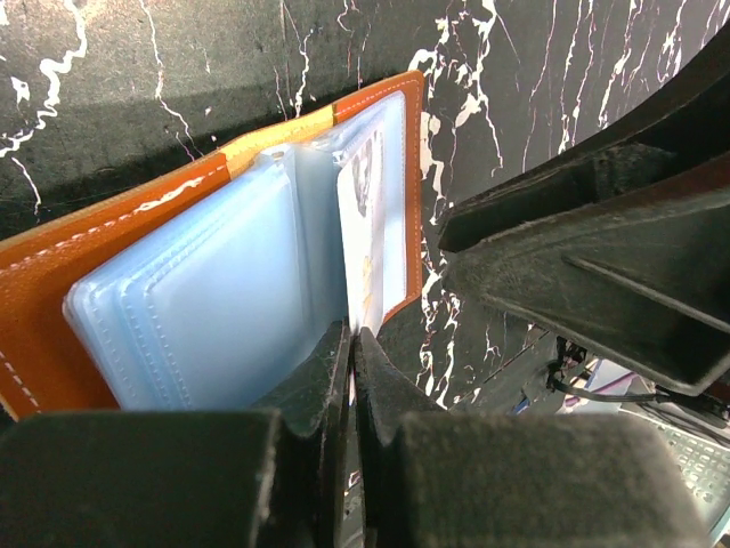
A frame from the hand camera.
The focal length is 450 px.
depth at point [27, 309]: 85 millimetres.
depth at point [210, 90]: 124 millimetres.
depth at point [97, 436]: 33 millimetres.
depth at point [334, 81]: 150 millimetres.
